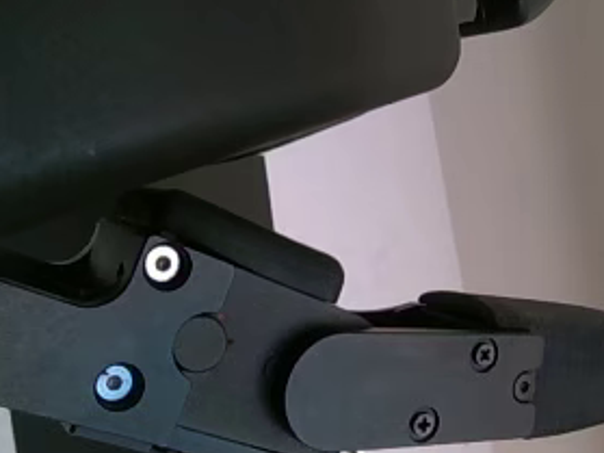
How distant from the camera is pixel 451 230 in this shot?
524 mm

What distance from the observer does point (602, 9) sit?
1.464ft

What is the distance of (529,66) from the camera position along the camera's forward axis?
0.475 m

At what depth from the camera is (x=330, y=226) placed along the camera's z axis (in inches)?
14.43

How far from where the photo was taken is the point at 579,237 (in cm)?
48.5

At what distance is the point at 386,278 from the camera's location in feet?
1.367

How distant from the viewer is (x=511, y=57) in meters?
0.479
